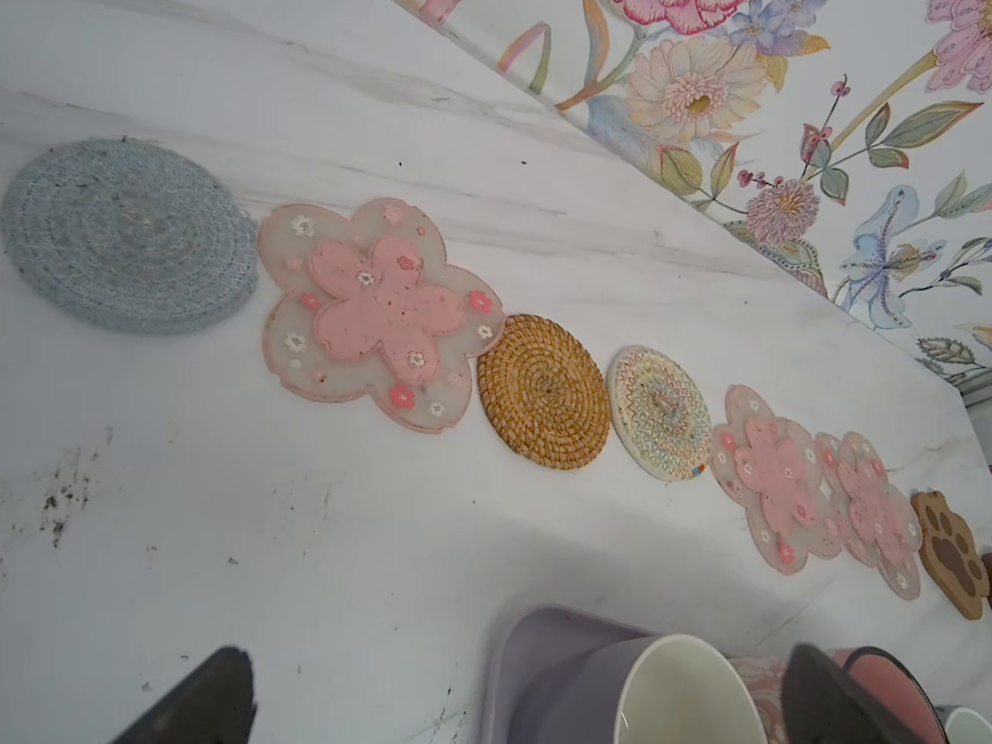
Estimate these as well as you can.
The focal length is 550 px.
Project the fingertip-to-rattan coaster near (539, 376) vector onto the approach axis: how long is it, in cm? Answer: 27.5
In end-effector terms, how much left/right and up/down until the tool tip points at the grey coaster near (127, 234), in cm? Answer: 19.2 to the left and 2.1 up
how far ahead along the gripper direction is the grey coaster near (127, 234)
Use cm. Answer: 21.5
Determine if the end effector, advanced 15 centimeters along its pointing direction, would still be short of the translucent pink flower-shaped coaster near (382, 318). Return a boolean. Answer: True
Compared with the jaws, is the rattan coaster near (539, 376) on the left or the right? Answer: right
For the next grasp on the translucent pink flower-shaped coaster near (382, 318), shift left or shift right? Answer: left
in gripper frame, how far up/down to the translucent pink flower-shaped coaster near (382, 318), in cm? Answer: 3.6 down
